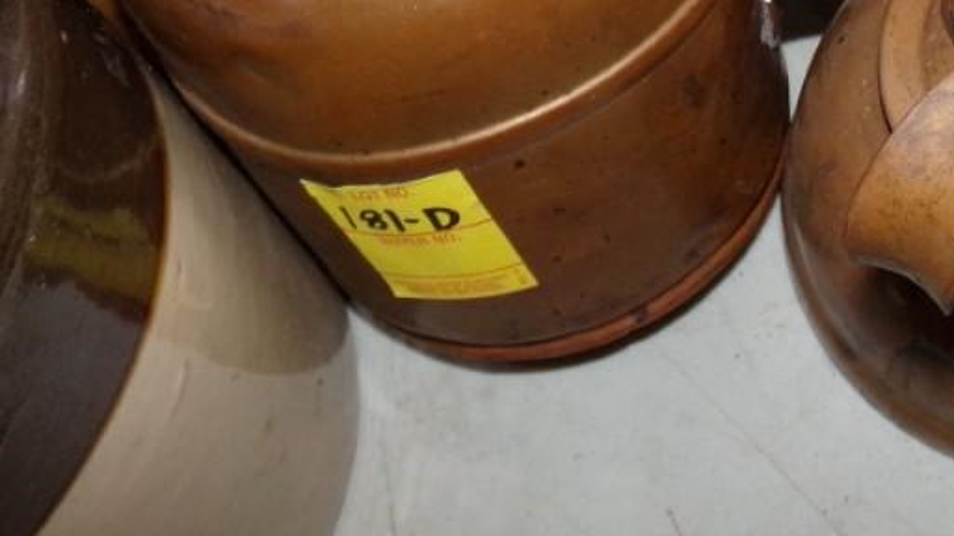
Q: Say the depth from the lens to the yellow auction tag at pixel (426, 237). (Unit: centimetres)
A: ~50.3 centimetres
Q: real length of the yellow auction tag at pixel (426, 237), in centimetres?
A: ~6.6 centimetres
